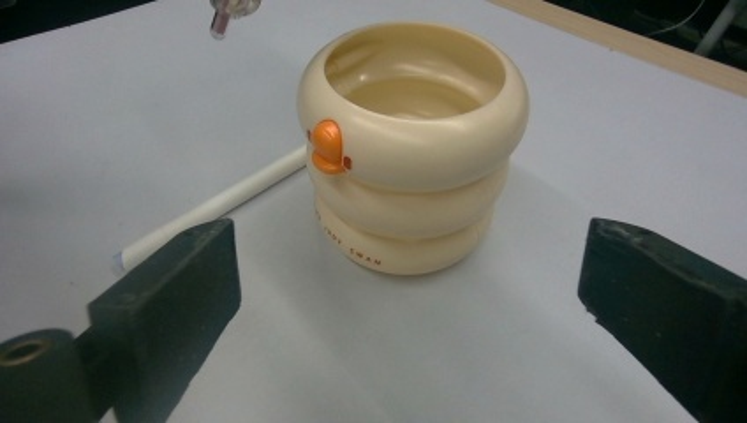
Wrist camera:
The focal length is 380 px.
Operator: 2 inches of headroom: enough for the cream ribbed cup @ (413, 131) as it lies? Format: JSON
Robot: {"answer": false}
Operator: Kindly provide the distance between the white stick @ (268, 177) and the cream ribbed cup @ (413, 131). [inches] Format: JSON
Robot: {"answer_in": 5.3}
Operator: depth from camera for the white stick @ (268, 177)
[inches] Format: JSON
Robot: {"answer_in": 9.6}
